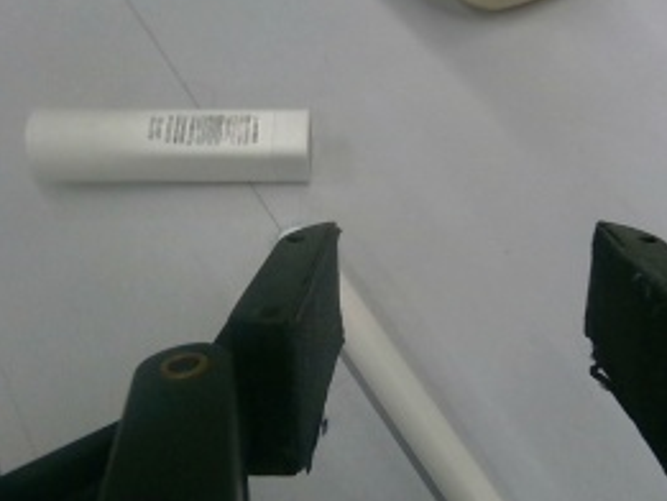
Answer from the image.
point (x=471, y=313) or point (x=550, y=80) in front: point (x=471, y=313)
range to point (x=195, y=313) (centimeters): 18.5
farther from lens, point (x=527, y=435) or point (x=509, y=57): point (x=509, y=57)
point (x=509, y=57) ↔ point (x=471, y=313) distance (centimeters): 11.3
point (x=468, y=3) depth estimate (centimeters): 23.4
